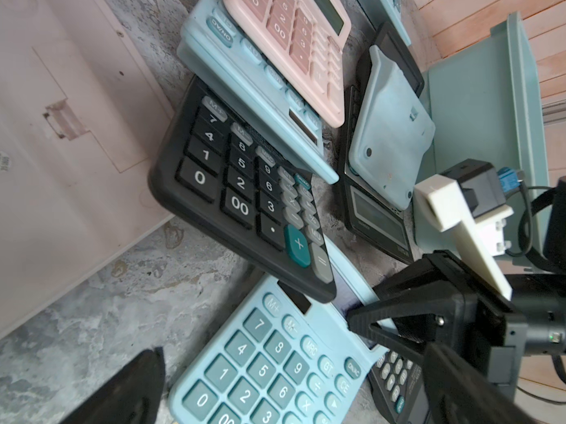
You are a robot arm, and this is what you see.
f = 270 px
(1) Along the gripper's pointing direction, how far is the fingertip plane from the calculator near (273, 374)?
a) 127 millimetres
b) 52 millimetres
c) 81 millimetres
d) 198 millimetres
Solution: b
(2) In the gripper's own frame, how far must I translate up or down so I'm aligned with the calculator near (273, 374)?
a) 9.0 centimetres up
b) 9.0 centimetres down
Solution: b
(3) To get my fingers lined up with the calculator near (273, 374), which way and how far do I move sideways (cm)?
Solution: 1.3 centimetres to the left.
